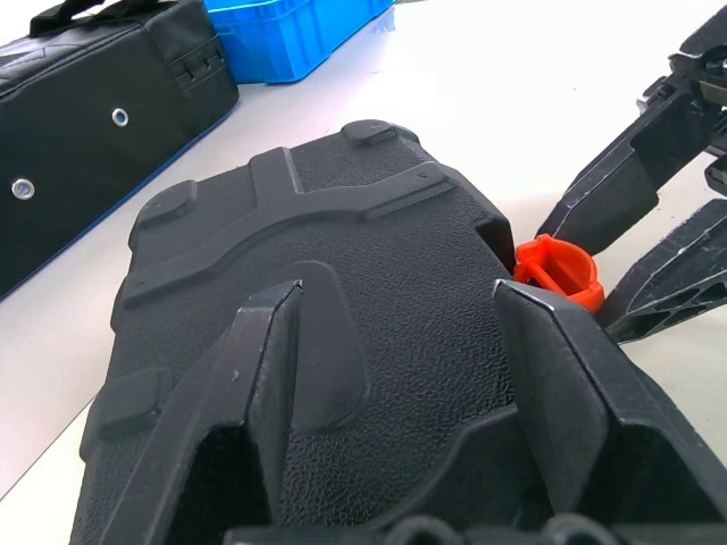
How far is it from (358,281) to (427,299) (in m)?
0.02

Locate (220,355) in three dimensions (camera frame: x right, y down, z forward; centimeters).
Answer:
(-2.2, 1.2, 7.0)

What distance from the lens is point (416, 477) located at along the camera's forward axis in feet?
0.32

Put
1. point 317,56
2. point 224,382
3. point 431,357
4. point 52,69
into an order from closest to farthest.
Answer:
point 224,382
point 431,357
point 52,69
point 317,56

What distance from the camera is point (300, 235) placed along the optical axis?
0.538 feet

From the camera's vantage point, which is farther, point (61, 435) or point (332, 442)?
point (61, 435)

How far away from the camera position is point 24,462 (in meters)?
0.18

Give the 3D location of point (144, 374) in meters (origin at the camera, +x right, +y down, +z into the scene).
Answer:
(-0.066, 0.029, 0.135)

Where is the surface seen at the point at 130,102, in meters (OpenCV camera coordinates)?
(-0.186, -0.139, 0.352)

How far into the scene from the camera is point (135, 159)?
361mm

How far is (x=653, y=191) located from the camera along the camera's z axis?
0.15m

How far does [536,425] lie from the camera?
0.09 m

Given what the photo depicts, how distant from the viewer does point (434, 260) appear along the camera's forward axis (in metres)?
0.14

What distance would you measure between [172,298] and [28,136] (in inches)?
8.91

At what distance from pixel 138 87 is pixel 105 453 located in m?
0.33

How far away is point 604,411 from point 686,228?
8.5 cm

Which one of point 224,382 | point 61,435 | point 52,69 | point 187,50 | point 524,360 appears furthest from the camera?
point 187,50

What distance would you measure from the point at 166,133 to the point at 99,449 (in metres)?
0.33

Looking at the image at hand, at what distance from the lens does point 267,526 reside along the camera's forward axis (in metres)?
0.07

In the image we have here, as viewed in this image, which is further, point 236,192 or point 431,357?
point 236,192

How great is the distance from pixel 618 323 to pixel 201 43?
16.84 inches

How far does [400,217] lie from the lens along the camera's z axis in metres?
0.16

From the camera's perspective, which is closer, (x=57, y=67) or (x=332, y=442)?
(x=332, y=442)
